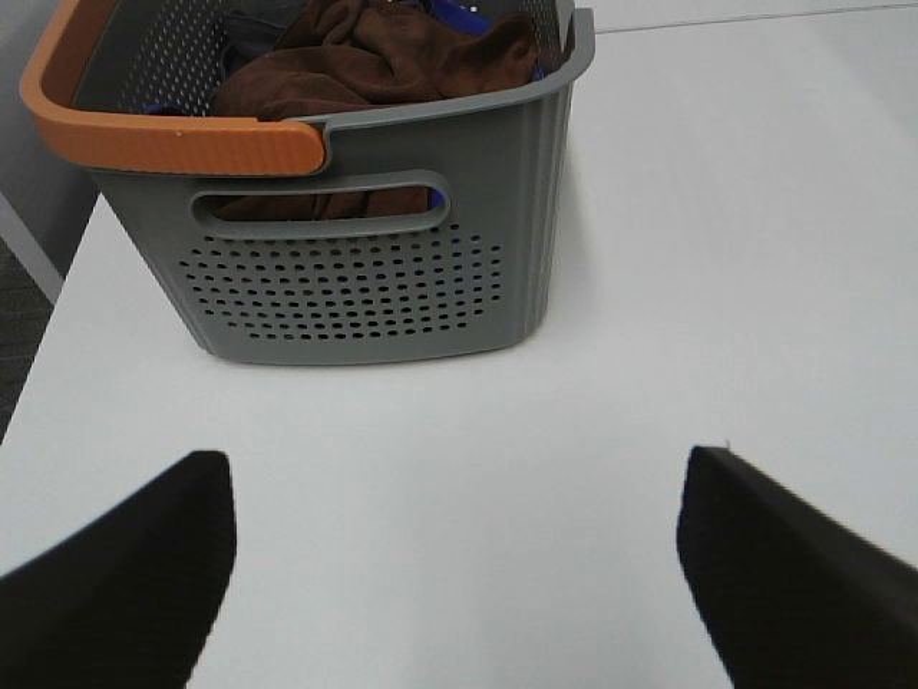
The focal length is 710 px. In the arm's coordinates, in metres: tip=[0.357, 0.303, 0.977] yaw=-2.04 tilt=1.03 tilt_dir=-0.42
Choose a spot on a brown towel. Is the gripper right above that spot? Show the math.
Brown towel: pixel (377, 59)
Where the gripper would land: below the picture
Offset right in the picture ≈ -0.063 m
Offset up in the picture ≈ 0.389 m
Picture right, in the arm's axes = (cos(yaw), sin(yaw)) = (cos(-2.04), sin(-2.04)) = (-0.452, -0.892)
Picture up, in the arm's axes = (-sin(yaw), cos(yaw)) = (0.892, -0.452)
Move = offset right * picture right + offset up * picture up = -0.063 * (-0.452, -0.892) + 0.389 * (0.892, -0.452) = (0.375, -0.120) m
Target = tip + move = (0.357, 0.303) + (0.375, -0.120) = (0.732, 0.183) m
Length of the move = sqrt(0.375^2 + (-0.120)^2) = 0.394 m
Lined up (within 0.02 m)? 0.394 >= 0.02, so no
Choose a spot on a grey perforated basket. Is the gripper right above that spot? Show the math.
Grey perforated basket: pixel (359, 280)
Where the gripper would land: below the picture
Offset right in the picture ≈ -0.061 m
Offset up in the picture ≈ 0.197 m
Picture right, in the arm's axes = (cos(yaw), sin(yaw)) = (cos(-2.04), sin(-2.04)) = (-0.452, -0.892)
Picture up, in the arm's axes = (-sin(yaw), cos(yaw)) = (0.892, -0.452)
Move = offset right * picture right + offset up * picture up = -0.061 * (-0.452, -0.892) + 0.197 * (0.892, -0.452) = (0.203, -0.035) m
Target = tip + move = (0.357, 0.303) + (0.203, -0.035) = (0.560, 0.268) m
Length of the move = sqrt(0.203^2 + (-0.035)^2) = 0.206 m
Lined up (within 0.02 m)? 0.206 >= 0.02, so no
